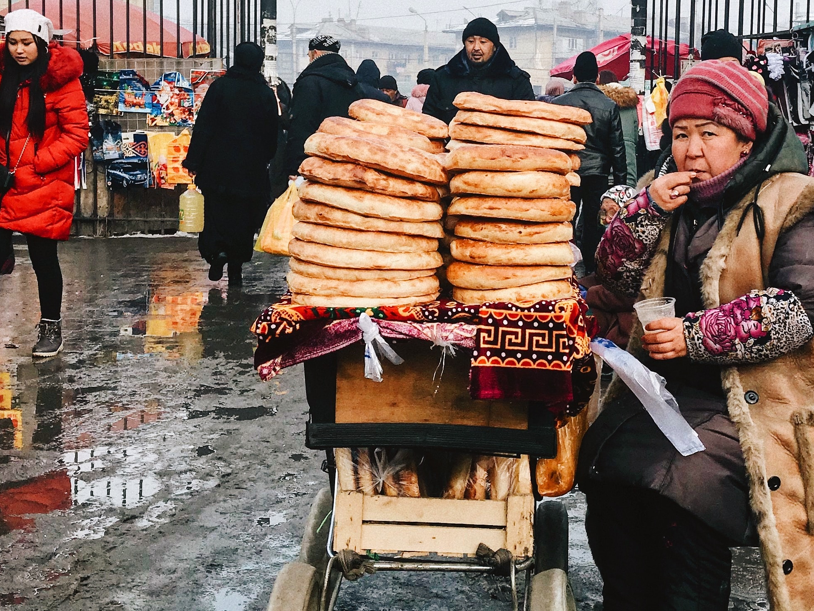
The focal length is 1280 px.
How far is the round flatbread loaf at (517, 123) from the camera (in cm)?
355.7
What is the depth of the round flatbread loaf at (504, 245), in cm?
338.3
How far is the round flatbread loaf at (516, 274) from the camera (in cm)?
336.7
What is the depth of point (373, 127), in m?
3.541
